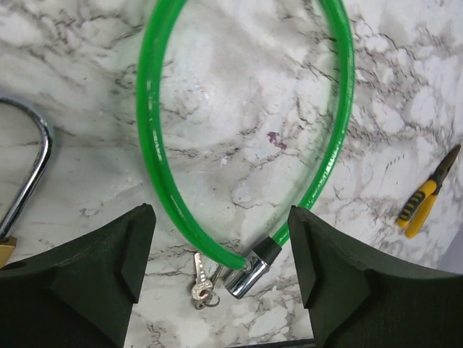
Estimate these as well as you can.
Q: What is the Euclidean distance from the gripper fingertips to the thin silvery metal key @ (x=200, y=290)?
A: About 119 millimetres
Q: Relative to the gripper, how far over to the left or right is the padlock @ (x=7, y=241)?
A: 111 millimetres to the left
